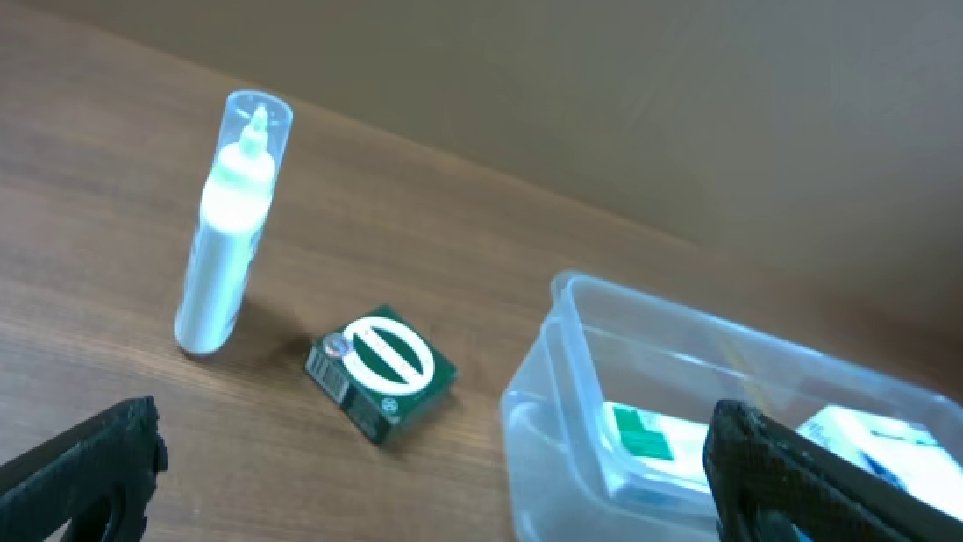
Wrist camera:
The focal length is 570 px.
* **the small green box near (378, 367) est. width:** 6.4 cm
